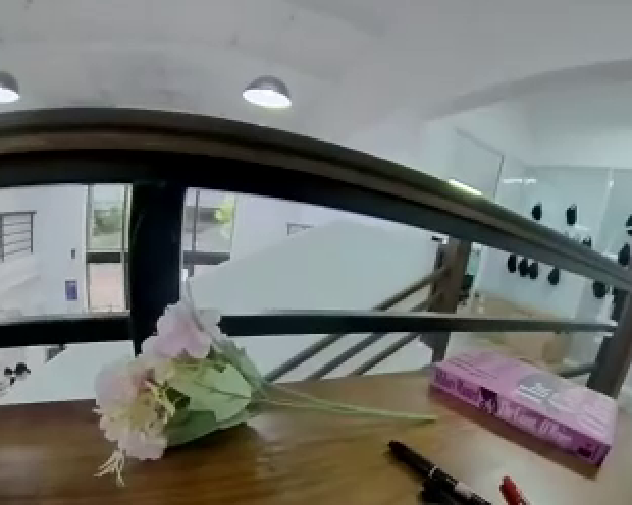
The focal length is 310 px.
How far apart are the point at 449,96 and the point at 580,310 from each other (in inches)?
103.35

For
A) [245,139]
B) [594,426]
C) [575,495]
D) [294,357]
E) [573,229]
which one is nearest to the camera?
[575,495]

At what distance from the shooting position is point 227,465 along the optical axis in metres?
0.21

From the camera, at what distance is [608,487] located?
0.14m

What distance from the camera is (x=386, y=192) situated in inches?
17.03

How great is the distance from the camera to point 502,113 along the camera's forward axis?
3381 millimetres

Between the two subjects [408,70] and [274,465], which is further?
[408,70]

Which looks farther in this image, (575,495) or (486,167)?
(486,167)

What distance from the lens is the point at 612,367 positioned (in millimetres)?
829

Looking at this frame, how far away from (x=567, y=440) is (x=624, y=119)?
160.84 inches

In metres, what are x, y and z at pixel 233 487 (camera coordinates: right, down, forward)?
(-0.073, 0.159, 0.188)

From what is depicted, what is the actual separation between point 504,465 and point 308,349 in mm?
1816

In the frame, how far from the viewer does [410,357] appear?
2272 mm

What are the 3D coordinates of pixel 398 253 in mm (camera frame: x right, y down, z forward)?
(589, -8, 2255)

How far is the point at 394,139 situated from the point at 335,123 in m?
1.36

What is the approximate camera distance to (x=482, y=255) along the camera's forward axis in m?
3.98

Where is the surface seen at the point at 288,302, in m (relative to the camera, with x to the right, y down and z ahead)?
(-0.174, 0.299, 1.965)

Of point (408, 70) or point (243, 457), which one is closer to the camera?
point (243, 457)

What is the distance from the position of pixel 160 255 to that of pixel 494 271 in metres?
4.30

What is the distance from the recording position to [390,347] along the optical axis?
7.132ft

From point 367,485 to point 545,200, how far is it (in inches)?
174.67

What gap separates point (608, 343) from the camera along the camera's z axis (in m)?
0.81

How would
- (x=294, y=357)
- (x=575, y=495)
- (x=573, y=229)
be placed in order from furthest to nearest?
(x=573, y=229), (x=294, y=357), (x=575, y=495)
